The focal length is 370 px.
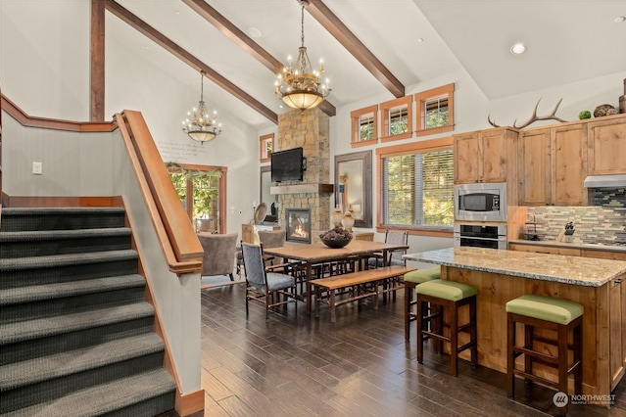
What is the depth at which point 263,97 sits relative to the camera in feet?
29.9

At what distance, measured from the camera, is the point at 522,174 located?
16.9 feet

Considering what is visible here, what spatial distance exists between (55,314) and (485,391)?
9.92 feet

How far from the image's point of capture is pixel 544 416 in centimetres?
232

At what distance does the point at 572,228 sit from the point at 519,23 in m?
2.69

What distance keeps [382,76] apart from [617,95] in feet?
11.2

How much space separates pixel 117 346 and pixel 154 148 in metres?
1.46

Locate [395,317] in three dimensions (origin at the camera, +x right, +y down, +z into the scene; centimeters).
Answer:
(98, 130, 437)

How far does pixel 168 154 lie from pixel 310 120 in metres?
3.88

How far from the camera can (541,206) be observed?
4969mm

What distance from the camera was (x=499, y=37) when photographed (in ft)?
15.8

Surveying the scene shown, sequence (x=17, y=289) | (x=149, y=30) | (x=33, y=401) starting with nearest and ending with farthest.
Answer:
1. (x=33, y=401)
2. (x=17, y=289)
3. (x=149, y=30)

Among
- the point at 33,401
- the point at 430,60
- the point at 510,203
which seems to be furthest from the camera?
the point at 430,60

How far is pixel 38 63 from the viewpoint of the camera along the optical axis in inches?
191

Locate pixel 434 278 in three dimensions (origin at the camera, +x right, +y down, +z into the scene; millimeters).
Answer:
(1158, 668, 3497)

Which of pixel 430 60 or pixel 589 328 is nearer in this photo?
pixel 589 328

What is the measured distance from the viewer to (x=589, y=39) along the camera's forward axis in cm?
442

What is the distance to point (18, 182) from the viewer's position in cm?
389

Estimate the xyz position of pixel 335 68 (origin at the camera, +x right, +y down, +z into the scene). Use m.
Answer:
(0.44, -2.73, 7.12)

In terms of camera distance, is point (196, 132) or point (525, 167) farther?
point (196, 132)

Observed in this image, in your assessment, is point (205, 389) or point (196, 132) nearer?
point (205, 389)

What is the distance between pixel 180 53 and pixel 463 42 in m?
6.13

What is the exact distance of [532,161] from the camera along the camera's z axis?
5.06m
